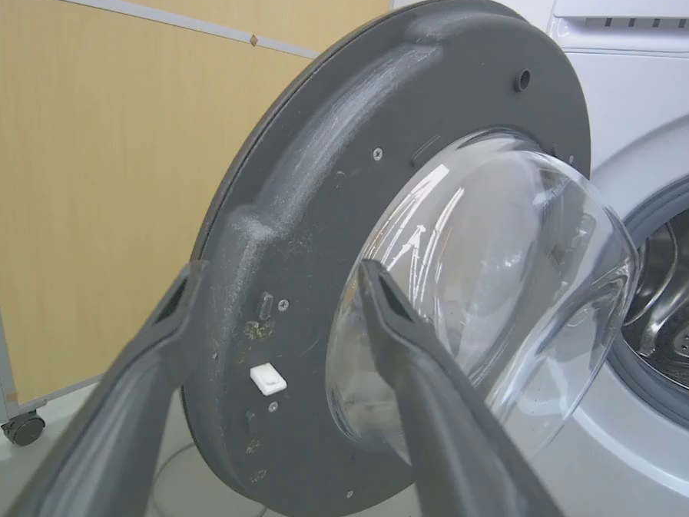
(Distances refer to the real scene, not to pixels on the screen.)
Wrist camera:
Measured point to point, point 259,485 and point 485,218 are 24 cm apart.
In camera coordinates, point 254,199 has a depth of 21 cm.
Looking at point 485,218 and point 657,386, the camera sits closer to point 485,218.
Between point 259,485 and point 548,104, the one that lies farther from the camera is point 548,104.
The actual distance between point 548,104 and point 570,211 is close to 10 cm.
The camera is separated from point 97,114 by 55 cm.
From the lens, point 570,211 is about 30 cm away.
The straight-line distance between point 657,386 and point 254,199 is 57 cm.
